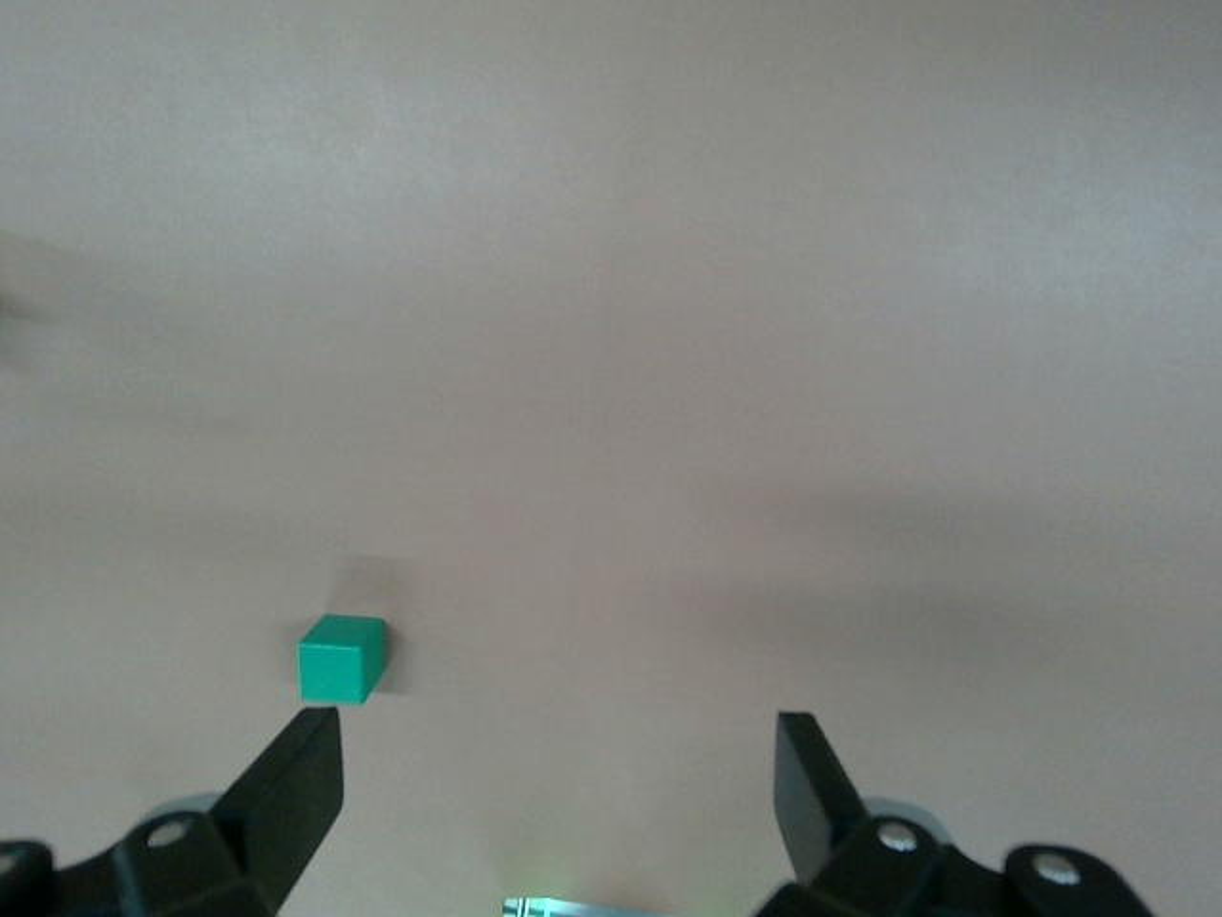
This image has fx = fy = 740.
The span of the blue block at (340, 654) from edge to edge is 6.4 centimeters.
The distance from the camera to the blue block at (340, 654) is 54.4 centimeters.
